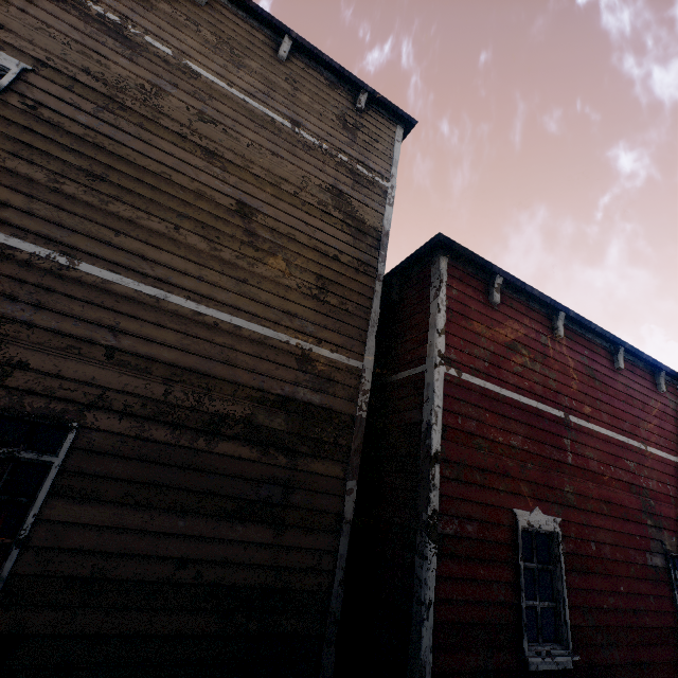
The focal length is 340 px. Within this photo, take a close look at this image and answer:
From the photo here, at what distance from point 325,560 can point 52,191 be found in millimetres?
5549

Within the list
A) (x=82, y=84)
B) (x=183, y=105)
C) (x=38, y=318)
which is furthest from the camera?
(x=183, y=105)

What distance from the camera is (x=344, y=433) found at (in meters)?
4.84

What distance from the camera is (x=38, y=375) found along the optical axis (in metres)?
3.45

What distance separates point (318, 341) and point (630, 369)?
742cm

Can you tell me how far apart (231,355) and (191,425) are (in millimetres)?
977

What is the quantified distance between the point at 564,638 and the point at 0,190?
8.77 meters

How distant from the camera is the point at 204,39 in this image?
5.85m

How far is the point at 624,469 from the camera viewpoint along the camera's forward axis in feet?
20.8

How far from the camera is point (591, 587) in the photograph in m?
4.98

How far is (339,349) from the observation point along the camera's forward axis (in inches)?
207

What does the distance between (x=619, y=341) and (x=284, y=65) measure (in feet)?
29.4

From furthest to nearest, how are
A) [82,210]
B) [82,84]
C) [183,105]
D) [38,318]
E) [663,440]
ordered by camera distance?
[663,440]
[183,105]
[82,84]
[82,210]
[38,318]

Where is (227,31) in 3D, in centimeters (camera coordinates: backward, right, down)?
(-615, -203, -559)

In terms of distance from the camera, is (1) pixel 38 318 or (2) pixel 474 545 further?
(2) pixel 474 545

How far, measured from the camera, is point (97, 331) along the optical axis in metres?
3.80

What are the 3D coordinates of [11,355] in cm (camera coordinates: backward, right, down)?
(-338, -327, 16)

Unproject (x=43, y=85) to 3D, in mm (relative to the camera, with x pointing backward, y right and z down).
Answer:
(-4324, -3763, -3236)

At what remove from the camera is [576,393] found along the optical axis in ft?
20.9

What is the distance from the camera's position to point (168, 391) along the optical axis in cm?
395

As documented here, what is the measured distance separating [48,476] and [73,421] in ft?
1.72

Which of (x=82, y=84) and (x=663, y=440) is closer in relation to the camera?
(x=82, y=84)

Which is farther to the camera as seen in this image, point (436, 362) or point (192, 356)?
point (436, 362)
